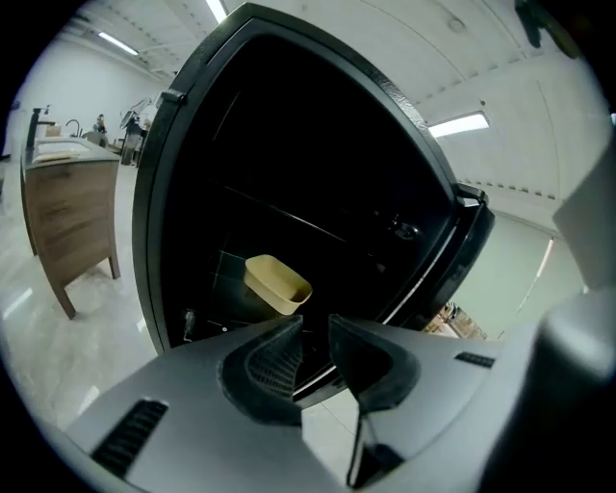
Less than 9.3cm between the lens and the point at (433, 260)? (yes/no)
No.
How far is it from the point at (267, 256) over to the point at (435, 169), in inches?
approx 16in
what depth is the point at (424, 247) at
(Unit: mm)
Roughly 198mm from the viewpoint.
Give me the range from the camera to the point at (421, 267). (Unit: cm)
20cm or so.
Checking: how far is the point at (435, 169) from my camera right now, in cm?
Somewhere near 13cm.
